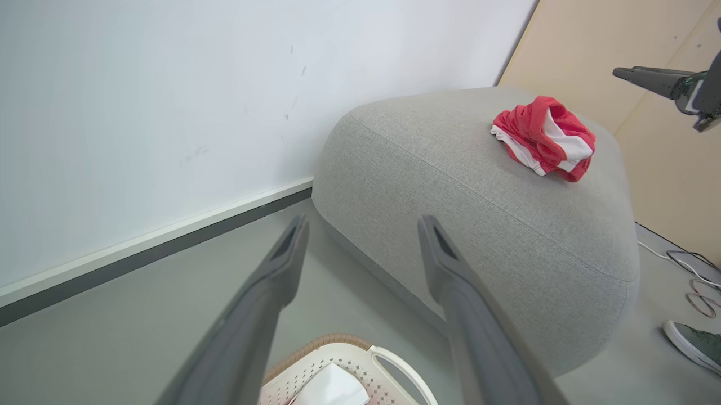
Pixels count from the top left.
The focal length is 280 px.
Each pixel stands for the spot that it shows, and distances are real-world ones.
The distance from the spot at pixel x=436, y=338 to the spot at pixel x=72, y=96 is 67.6 cm.
Between the spot at pixel x=436, y=338 and the spot at pixel x=195, y=153, the lens is nearest to the spot at pixel x=195, y=153.
The camera sees the spot at pixel x=334, y=59 at a depth of 56.1 cm.
The photo places the spot at pixel x=383, y=299 at a depth of 58.6 cm.
Compared with the spot at pixel x=280, y=30, the spot at pixel x=206, y=246 is farther from the lens by 11.7 cm.
Straight-line distance, the spot at pixel x=280, y=30 to the spot at pixel x=383, y=299: 53.9 cm.
